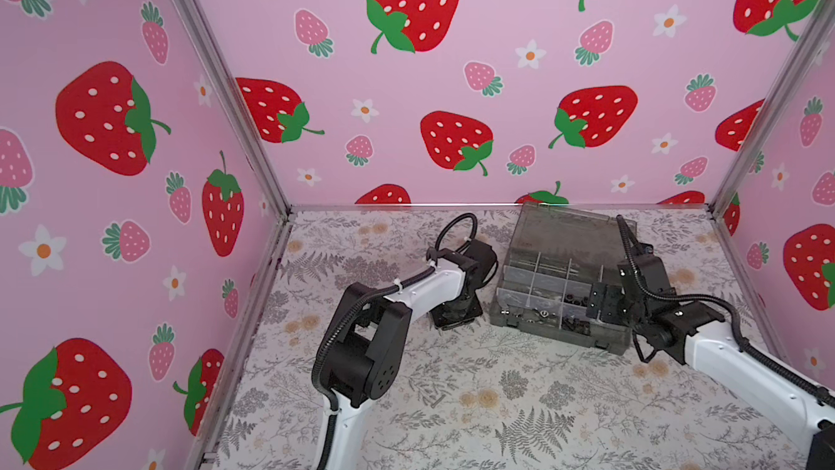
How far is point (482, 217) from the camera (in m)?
1.21
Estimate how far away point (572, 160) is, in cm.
116.4
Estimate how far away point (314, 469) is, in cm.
62.3
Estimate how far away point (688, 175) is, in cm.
120.4
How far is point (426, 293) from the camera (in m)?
0.65
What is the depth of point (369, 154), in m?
1.15
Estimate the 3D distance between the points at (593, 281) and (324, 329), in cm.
58.9
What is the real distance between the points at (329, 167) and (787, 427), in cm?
106.3
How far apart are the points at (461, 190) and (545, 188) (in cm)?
22.7
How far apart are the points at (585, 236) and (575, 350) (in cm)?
33.3
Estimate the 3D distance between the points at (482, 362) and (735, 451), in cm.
49.7
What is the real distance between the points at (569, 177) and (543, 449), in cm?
67.7
